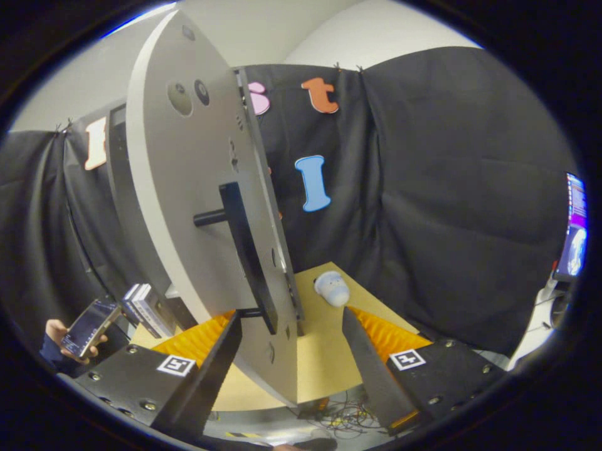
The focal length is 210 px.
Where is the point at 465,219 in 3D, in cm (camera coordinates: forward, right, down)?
(75.5, 79.5, -4.4)

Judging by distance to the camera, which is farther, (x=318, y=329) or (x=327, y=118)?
(x=327, y=118)

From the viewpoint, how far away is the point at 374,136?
113.6 cm

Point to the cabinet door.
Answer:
[186, 206]

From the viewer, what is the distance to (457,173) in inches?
28.52

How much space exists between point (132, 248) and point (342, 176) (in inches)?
42.93

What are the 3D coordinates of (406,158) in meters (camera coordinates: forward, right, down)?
(0.993, 0.593, -0.438)

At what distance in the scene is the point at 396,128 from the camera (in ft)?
3.149

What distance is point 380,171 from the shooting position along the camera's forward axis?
1.219 metres

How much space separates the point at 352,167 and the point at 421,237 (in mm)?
627

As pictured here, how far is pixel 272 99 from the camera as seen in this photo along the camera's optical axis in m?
0.890

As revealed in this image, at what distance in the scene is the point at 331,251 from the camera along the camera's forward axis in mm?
1262

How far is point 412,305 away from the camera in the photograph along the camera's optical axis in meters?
1.233

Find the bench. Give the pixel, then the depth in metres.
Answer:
(323,356), 0.520 metres

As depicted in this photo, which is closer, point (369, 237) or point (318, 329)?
point (318, 329)

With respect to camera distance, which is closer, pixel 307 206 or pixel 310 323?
pixel 310 323

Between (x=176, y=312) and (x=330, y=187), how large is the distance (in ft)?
3.353

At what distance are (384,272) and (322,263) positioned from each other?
573 millimetres

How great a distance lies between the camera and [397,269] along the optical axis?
4.361ft
